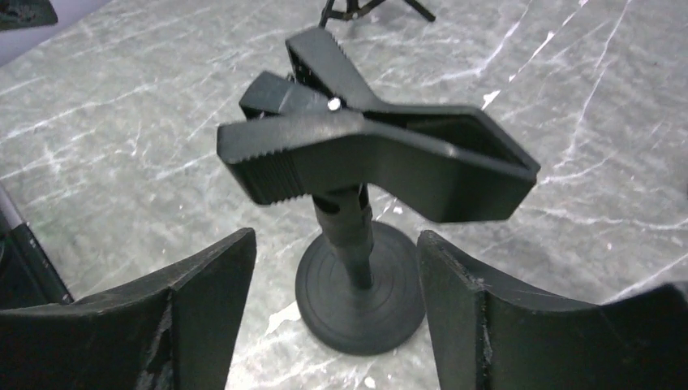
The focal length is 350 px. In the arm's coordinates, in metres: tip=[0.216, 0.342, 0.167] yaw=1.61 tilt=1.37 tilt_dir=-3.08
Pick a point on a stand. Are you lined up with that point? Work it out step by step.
Stand: pixel (347, 16)
Where the gripper would land if lowered vertically: (336, 237)
Offset right in the picture ≈ -0.012 m, after correcting for the viewing angle (in raw pixels, the point is right of the landing spot)
Offset up in the picture ≈ 0.323 m
Picture right, in the arm's axes = (cos(yaw), sin(yaw)) = (cos(1.61), sin(1.61)) = (-0.039, 0.999)
Picture up, in the arm's axes = (-sin(yaw), cos(yaw)) = (-0.999, -0.039)
Move = offset right × picture right + offset up × picture up = -0.012 × (-0.039, 0.999) + 0.323 × (-0.999, -0.039) = (-0.322, -0.025) m
Goal = tip + move = (0.216, 0.342) + (-0.322, -0.025) = (-0.106, 0.317) m
Distance to move = √((-0.322)² + (-0.025)²) = 0.323 m
Lined up (within 0.02 m)? 0.323 ≥ 0.02, so no
